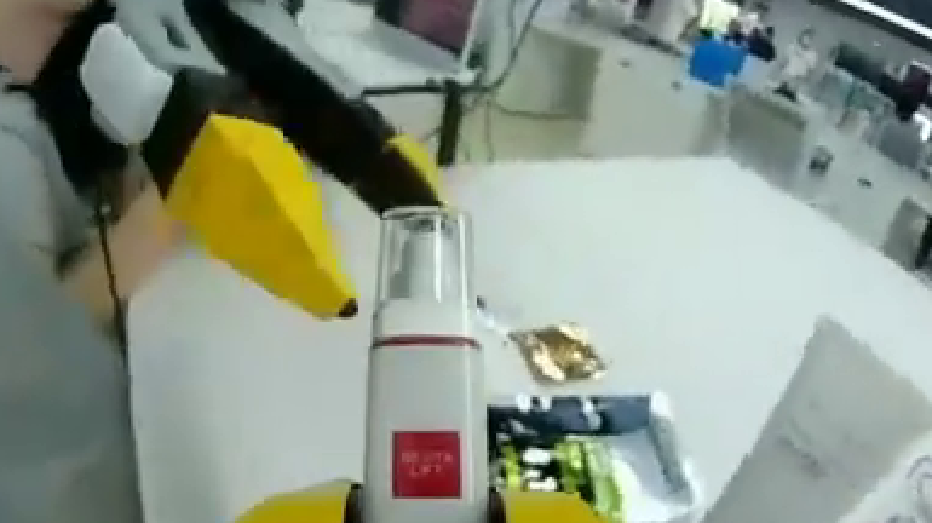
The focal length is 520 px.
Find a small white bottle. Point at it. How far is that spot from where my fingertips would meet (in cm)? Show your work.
Where the fingertips would meet: pixel (472, 471), depth ~ 12.8 cm
Small white bottle: pixel (424, 458), depth ~ 10.4 cm
Forward = object depth - fingertip depth = 10.4 - 12.8 = -2.4 cm
Right of the fingertips ~ -1.2 cm
Down from the fingertips ~ -1.3 cm
Straight-line distance = sqrt(forward**2 + right**2 + down**2) = sqrt((-2.4)**2 + (-1.2)**2 + (-1.3)**2) = 3.0 cm
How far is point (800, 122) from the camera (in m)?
1.489
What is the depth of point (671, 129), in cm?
236.5
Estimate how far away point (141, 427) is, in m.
0.281
